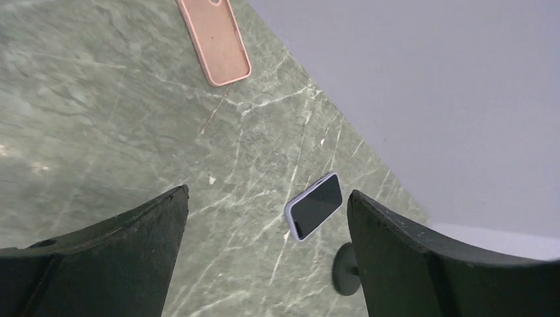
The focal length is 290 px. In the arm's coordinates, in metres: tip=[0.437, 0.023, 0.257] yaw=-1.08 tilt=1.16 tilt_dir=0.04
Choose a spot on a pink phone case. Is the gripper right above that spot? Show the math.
Pink phone case: pixel (214, 39)
Going straight down, the gripper lands at: (124, 186)
Gap right in the image ≈ 0.101 m
Gap up in the image ≈ 0.207 m
Image right, in the arm's axes = (cos(yaw), sin(yaw)) = (cos(-1.08), sin(-1.08)) = (0.471, -0.882)
Image up, in the arm's axes = (-sin(yaw), cos(yaw)) = (0.882, 0.471)
Move = gap right × image right + gap up × image up = 0.101 × (0.471, -0.882) + 0.207 × (0.882, 0.471) = (0.230, 0.008) m
New position = tip + move = (0.437, 0.023) + (0.230, 0.008) = (0.667, 0.031) m
Distance to move = √(0.230² + 0.008²) = 0.230 m
Lined up (within 0.02 m)? 0.230 ≥ 0.02, so no
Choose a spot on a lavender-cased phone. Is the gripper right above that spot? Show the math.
Lavender-cased phone: pixel (315, 205)
Going straight down, the gripper lands at: (124, 186)
Gap right in the image ≈ 0.322 m
Gap up in the image ≈ -0.034 m
Image right, in the arm's axes = (cos(yaw), sin(yaw)) = (cos(-1.08), sin(-1.08)) = (0.471, -0.882)
Image up, in the arm's axes = (-sin(yaw), cos(yaw)) = (0.882, 0.471)
Move = gap right × image right + gap up × image up = 0.322 × (0.471, -0.882) + (-0.034) × (0.882, 0.471) = (0.122, -0.300) m
New position = tip + move = (0.437, 0.023) + (0.122, -0.300) = (0.559, -0.277) m
Distance to move = √(0.122² + (-0.300)²) = 0.324 m
Lined up (within 0.02 m)? 0.324 ≥ 0.02, so no
